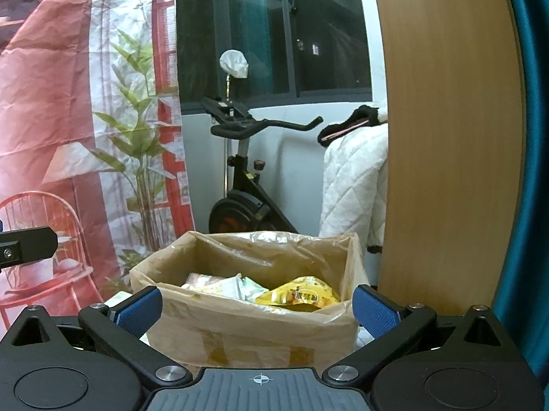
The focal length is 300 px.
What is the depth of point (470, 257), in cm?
54.6
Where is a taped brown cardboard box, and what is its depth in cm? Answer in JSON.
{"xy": [200, 329], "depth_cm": 36.0}
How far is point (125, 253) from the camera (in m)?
1.150
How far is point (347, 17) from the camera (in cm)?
126.8
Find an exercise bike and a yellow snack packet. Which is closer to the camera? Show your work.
Exercise bike: pixel (246, 209), depth ~ 144.7 cm
Yellow snack packet: pixel (309, 290), depth ~ 42.2 cm
Depths: 42.2 < 144.7
Closer: yellow snack packet
